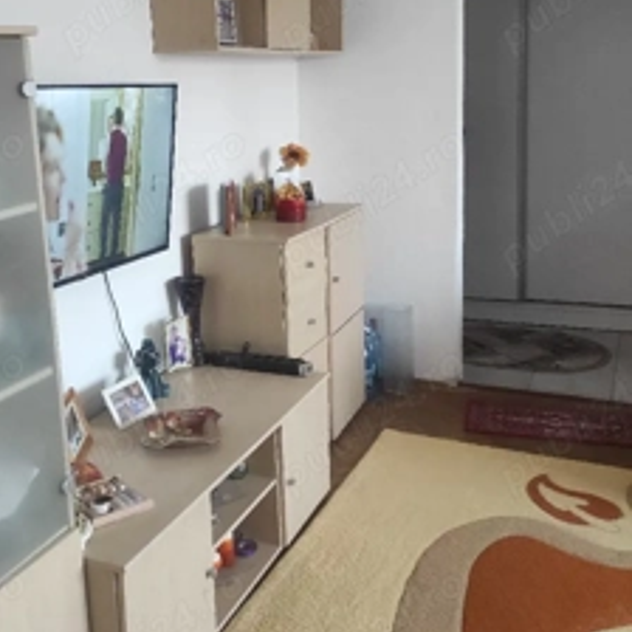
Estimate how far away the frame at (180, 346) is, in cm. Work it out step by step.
Edge pixels: (177, 317), (180, 370)
Real size ≈ 19.3 cm
Apparent size = √((180 − 177)² + (370 − 317)²) = 53 px
Focal length ≈ 820 px
Depth = focal length × real size / apparent size = 820 × 19.3 / 53 = 298.6 cm
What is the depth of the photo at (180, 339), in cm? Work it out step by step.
Edge pixels: (177, 316), (181, 369)
Real size ≈ 19.4 cm
Apparent size = √((181 − 177)² + (369 − 316)²) = 53 px
Depth = focal length × real size / apparent size = 820 × 19.4 / 53 = 300.2 cm
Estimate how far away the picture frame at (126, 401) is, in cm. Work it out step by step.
Edge pixels: (119, 380), (140, 422)
Real size ≈ 14.3 cm
Apparent size = √((140 − 119)² + (422 − 380)²) = 47 px
Depth = focal length × real size / apparent size = 820 × 14.3 / 47 = 249.5 cm
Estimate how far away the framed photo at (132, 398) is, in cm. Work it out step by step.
Edge pixels: (118, 381), (138, 422)
Real size ≈ 14.3 cm
Apparent size = √((138 − 118)² + (422 − 381)²) = 46 px
Depth = focal length × real size / apparent size = 820 × 14.3 / 46 = 254.9 cm
